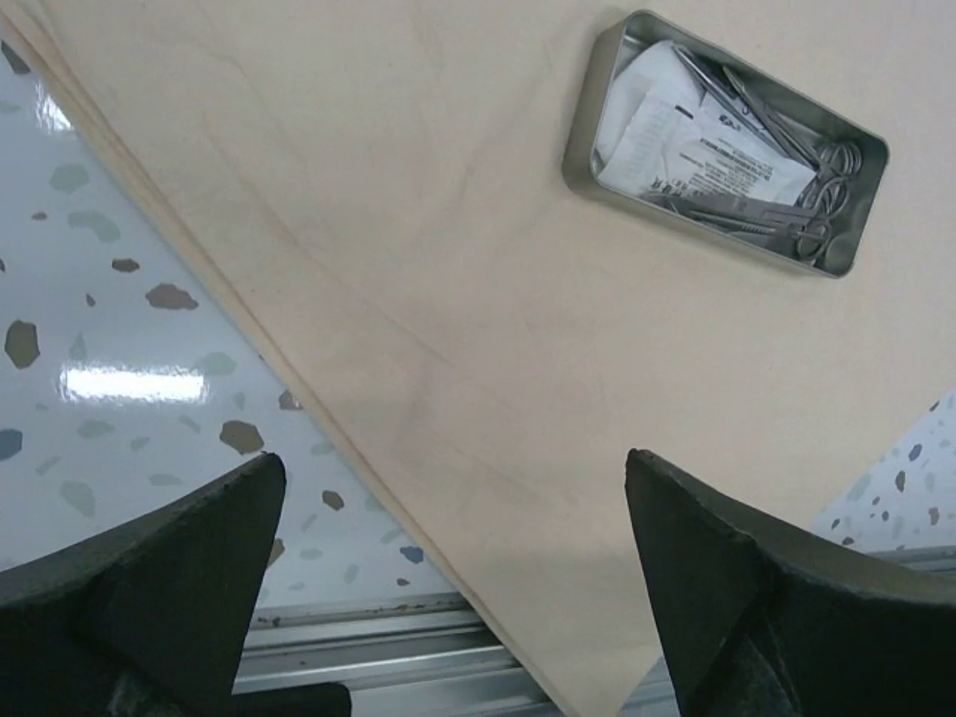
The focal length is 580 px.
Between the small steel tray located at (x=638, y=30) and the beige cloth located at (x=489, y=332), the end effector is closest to the beige cloth.
